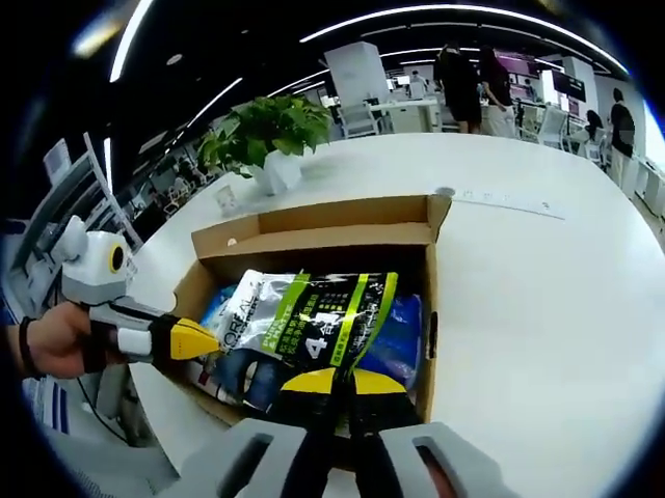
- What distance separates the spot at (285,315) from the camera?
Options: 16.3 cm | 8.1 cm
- 16.3 cm
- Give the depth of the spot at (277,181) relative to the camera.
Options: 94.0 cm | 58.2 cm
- 58.2 cm
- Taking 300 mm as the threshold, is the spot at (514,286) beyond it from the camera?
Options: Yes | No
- No
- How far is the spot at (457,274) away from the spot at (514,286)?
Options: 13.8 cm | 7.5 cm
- 7.5 cm
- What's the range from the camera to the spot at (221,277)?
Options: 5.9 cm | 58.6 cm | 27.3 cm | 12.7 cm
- 27.3 cm
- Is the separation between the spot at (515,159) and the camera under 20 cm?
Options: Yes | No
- No
